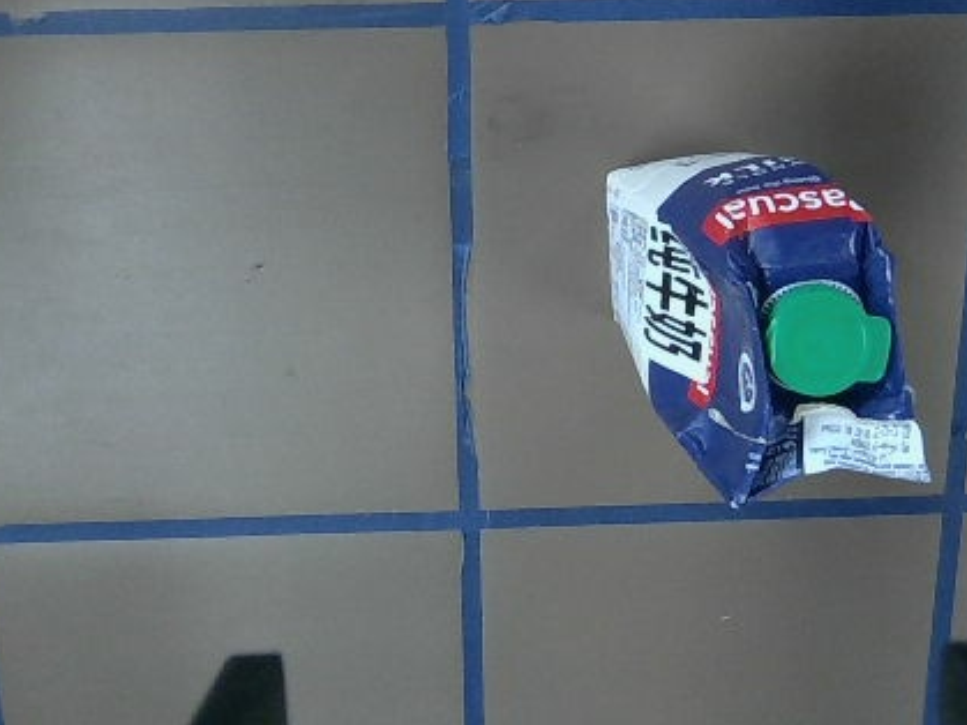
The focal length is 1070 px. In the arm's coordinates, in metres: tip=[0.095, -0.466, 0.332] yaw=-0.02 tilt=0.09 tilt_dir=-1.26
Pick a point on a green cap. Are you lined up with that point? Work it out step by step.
Green cap: at (827, 347)
Going straight down, the gripper lands at: (533, 269)
Offset right in the image: about 0.077 m
Offset up in the image: about 0.011 m (as if seen from straight overhead; perspective puts the point's pixel below the landing spot)
Image right, in the arm's axes = (cos(yaw), sin(yaw)) = (cos(-0.02), sin(-0.02)) = (1.000, -0.020)
Image up, in the arm's axes = (-sin(yaw), cos(yaw)) = (0.020, 1.000)
Move = offset right * image right + offset up * image up = 0.077 * (1.000, -0.020) + 0.011 * (0.020, 1.000) = (0.077, 0.009) m
Target = tip + move = (0.095, -0.466) + (0.077, 0.009) = (0.172, -0.457) m
Length of the move = sqrt(0.077^2 + 0.009^2) = 0.078 m
Lined up (within 0.02 m)? 0.078 >= 0.02, so no
